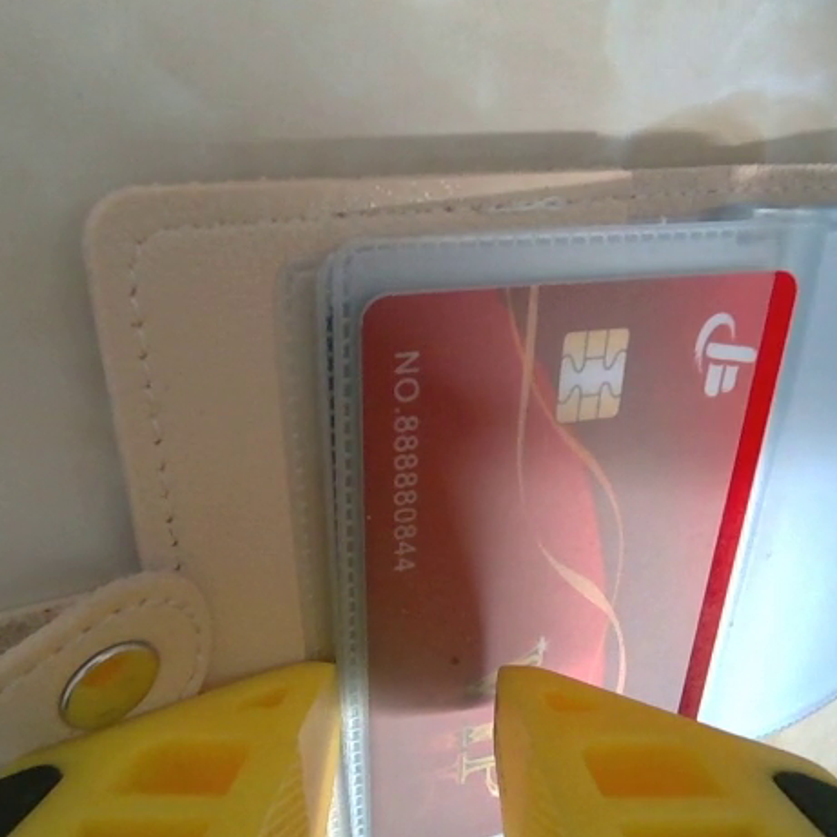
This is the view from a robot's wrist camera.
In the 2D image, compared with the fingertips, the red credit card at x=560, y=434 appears higher.
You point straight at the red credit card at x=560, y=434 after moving 0.02 meters to the right and 0.04 meters up.
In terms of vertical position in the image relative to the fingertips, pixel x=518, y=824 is further down.
